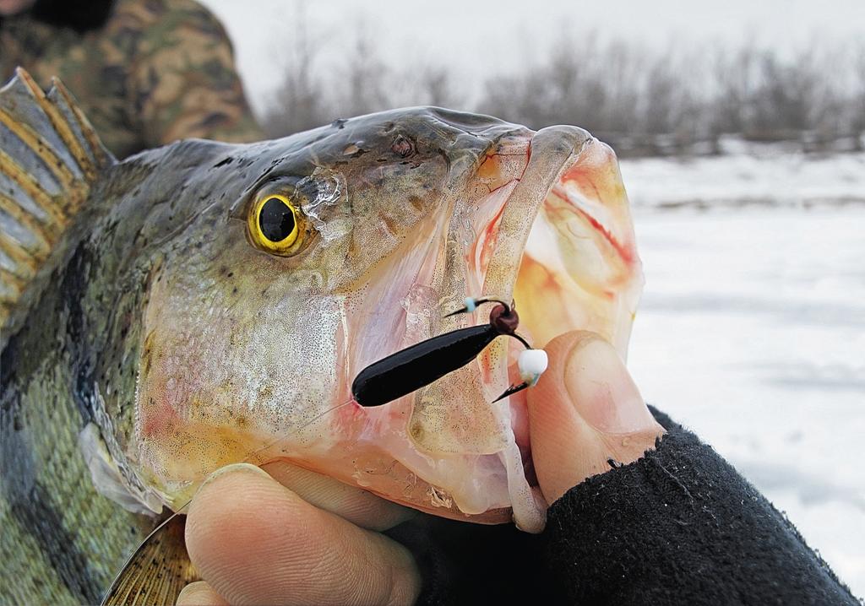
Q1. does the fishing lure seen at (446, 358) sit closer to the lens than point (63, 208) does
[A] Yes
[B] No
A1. [A]

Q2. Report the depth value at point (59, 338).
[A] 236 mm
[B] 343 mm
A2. [A]

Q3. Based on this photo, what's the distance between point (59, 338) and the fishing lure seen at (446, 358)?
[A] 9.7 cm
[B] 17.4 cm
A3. [A]

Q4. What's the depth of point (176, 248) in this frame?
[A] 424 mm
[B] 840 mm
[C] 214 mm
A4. [C]

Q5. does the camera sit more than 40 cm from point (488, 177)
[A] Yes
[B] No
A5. [B]

